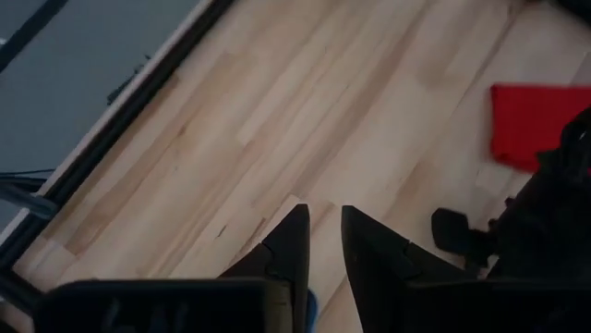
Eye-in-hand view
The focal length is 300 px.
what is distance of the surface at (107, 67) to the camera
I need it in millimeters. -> 1313 millimeters
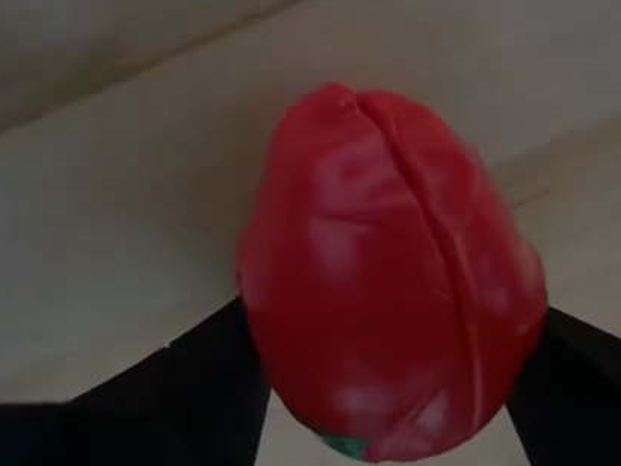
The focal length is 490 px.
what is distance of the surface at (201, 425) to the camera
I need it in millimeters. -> 65 millimeters
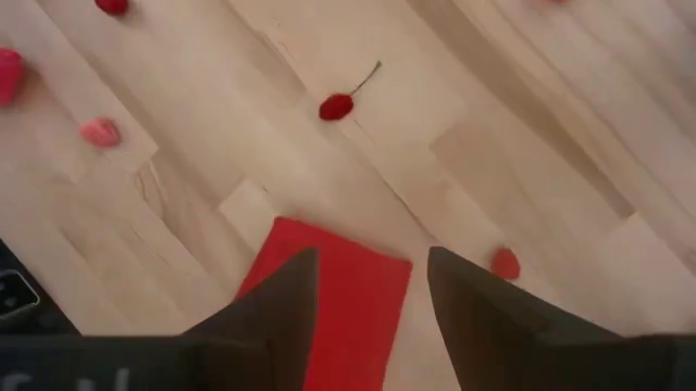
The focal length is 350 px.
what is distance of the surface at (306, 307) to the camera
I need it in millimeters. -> 83 millimeters
